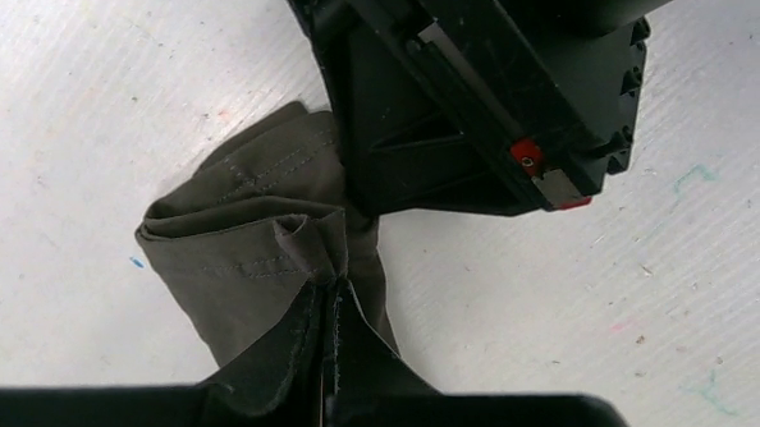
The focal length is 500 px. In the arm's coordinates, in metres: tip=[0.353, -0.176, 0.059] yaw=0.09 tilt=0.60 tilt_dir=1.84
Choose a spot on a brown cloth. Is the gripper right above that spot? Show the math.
Brown cloth: at (264, 220)
Spot straight below the gripper: (339, 267)
Offset right in the image ≈ -0.026 m
Offset up in the image ≈ 0.013 m
Image right, in the arm's axes = (cos(yaw), sin(yaw)) = (cos(0.09), sin(0.09)) = (0.996, 0.090)
Image up, in the arm's axes = (-sin(yaw), cos(yaw)) = (-0.090, 0.996)
Move = offset right × image right + offset up × image up = -0.026 × (0.996, 0.090) + 0.013 × (-0.090, 0.996) = (-0.027, 0.011) m
Target = tip + move = (0.353, -0.176) + (-0.027, 0.011) = (0.326, -0.165) m
Length of the move = √((-0.027)² + 0.011²) = 0.029 m
Lined up (within 0.02 m)? 0.029 ≥ 0.02, so no
